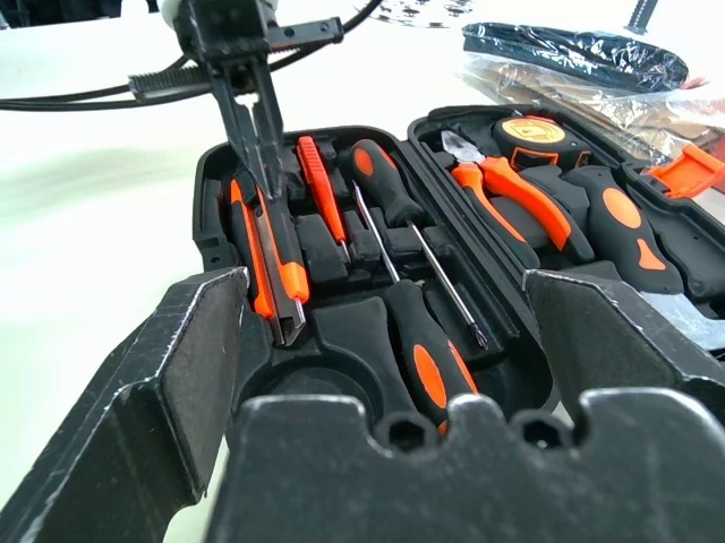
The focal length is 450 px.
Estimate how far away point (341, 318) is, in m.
0.209
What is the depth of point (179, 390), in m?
0.062
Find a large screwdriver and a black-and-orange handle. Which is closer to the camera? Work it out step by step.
Large screwdriver: at (376, 170), depth ≈ 29.3 cm
Black-and-orange handle: at (436, 370), depth ≈ 18.6 cm
Compare the depths: 18.6 < 29.3
Closer: black-and-orange handle
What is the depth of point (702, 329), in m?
0.206
